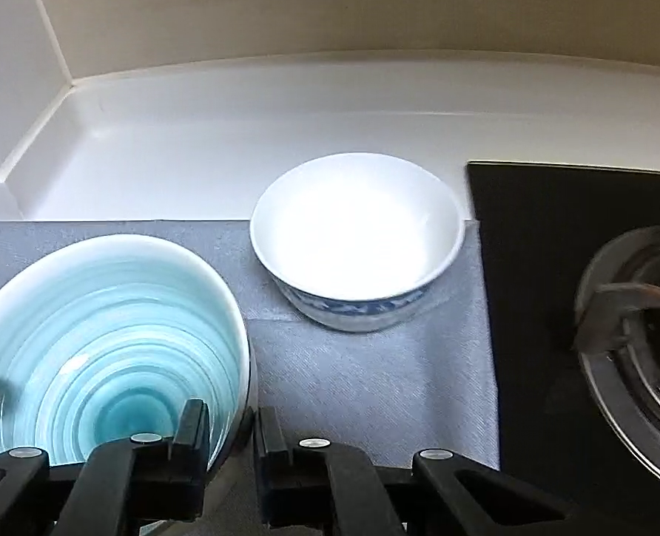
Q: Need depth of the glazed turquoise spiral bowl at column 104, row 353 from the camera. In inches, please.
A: 7.1 in
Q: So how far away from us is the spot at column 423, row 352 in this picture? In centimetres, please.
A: 30.4 cm
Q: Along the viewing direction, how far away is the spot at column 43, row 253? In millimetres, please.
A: 383 mm
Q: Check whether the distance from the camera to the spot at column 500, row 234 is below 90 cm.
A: yes
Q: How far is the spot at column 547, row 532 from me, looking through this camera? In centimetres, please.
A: 6.6 cm
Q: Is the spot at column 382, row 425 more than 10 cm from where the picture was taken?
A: yes
